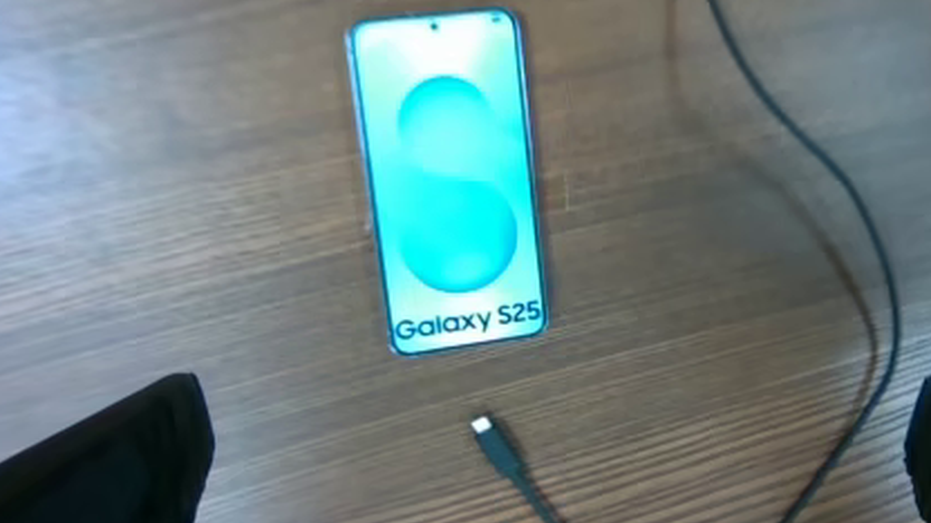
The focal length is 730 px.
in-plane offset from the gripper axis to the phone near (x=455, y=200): left: 4.8 centimetres and down: 8.1 centimetres
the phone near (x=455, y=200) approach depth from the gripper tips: 20.0 centimetres
